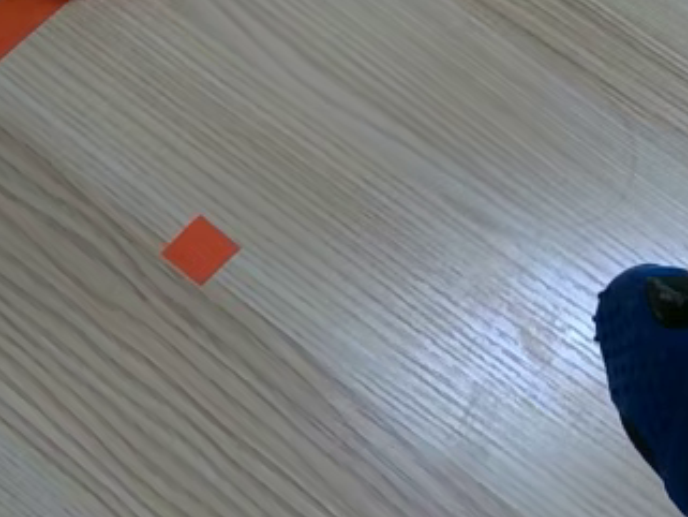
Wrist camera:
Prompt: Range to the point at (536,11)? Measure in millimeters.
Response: 355

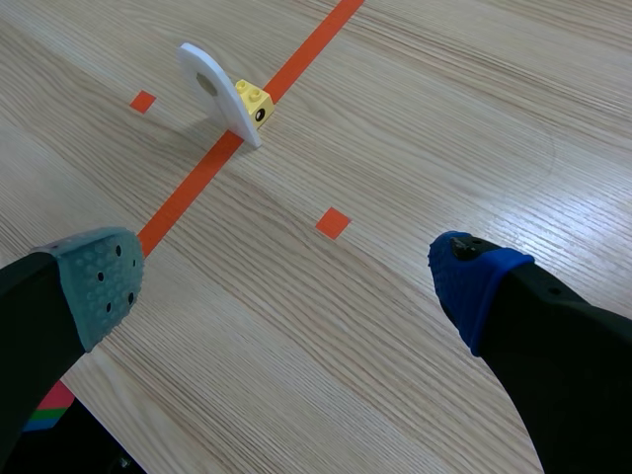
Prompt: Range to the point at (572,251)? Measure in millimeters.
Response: 261

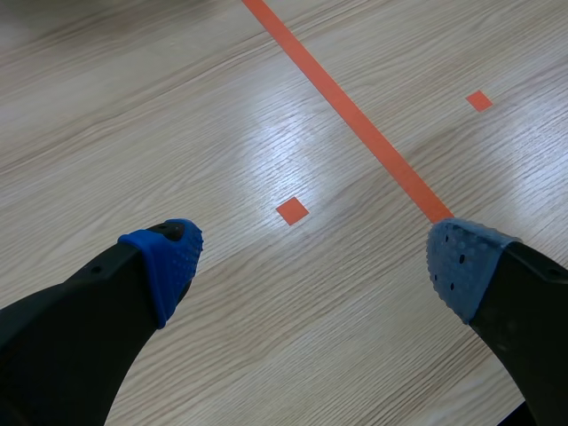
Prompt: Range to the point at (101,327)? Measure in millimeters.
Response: 76

